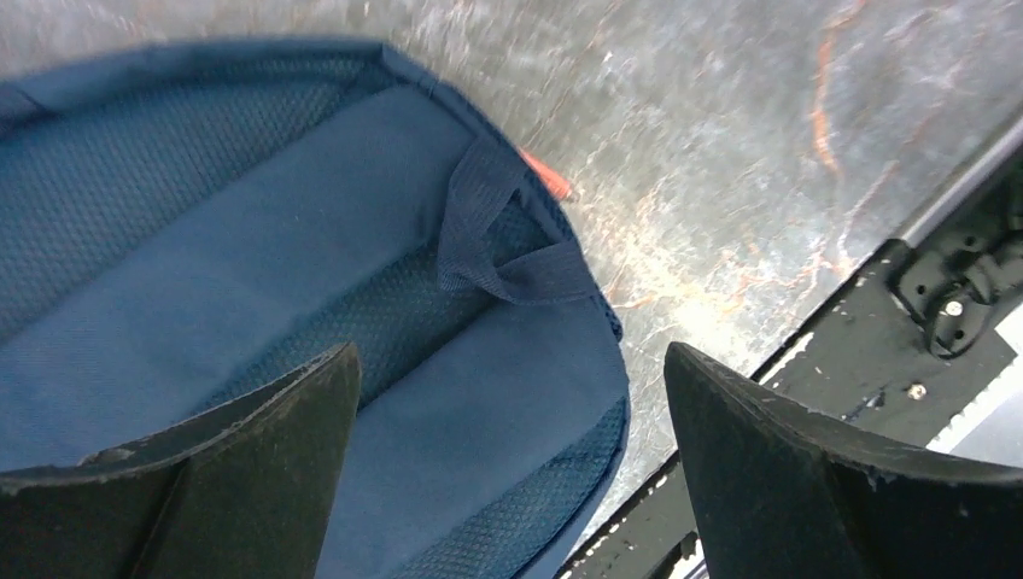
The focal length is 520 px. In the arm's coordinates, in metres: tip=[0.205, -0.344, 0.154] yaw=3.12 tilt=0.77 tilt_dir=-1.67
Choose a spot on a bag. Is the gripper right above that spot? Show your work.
Bag: at (272, 204)
Spot straight below the gripper: (502, 320)
Error right in the picture ≈ -0.088 m
Error up in the picture ≈ 0.047 m
Picture right, in the arm's axes = (cos(yaw), sin(yaw)) = (cos(3.12), sin(3.12)) = (-1.000, 0.022)
Picture up, in the arm's axes = (-sin(yaw), cos(yaw)) = (-0.022, -1.000)
Move = error right × picture right + error up × picture up = -0.088 × (-1.000, 0.022) + 0.047 × (-0.022, -1.000) = (0.087, -0.049) m
Target = tip + move = (0.205, -0.344) + (0.087, -0.049) = (0.292, -0.393) m
Length of the move = √(0.087² + (-0.049)²) = 0.100 m
Lined up (within 0.02 m)? 0.100 ≥ 0.02, so no
